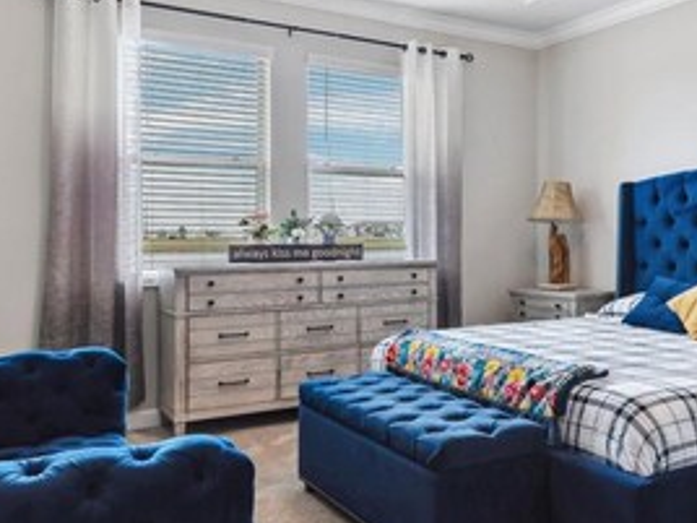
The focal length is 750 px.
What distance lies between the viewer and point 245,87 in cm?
486

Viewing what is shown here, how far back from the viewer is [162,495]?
4.75 feet

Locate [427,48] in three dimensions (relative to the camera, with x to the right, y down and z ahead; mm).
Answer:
(578, -1508, 5217)

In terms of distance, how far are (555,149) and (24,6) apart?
3.68 metres

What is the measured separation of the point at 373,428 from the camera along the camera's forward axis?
8.93 feet

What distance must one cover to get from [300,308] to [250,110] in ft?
4.31

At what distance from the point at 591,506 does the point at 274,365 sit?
97.4 inches

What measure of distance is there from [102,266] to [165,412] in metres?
0.92

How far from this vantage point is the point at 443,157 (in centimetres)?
528

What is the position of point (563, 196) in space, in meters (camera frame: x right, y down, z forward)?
(1.58, -0.48, 5.30)

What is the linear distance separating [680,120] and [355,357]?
2.57 meters

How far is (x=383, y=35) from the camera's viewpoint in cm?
520

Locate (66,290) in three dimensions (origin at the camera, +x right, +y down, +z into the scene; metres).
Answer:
(-1.46, 0.14, 4.24)

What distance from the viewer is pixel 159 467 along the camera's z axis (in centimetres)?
146

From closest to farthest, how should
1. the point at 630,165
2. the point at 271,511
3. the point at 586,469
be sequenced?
1. the point at 586,469
2. the point at 271,511
3. the point at 630,165

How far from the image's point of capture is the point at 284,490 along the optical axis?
11.2 ft

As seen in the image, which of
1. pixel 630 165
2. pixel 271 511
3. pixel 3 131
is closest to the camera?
pixel 271 511

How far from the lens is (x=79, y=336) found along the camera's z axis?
4.31 meters

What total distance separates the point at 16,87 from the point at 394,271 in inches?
92.9

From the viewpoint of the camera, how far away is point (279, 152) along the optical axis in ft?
16.2

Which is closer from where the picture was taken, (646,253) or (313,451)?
(313,451)

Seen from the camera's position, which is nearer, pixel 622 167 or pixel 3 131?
pixel 3 131
